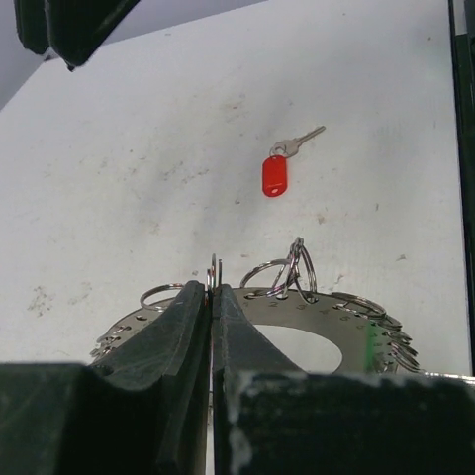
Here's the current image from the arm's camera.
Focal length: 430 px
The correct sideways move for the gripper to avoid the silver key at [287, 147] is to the left.
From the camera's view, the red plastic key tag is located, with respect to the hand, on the right.
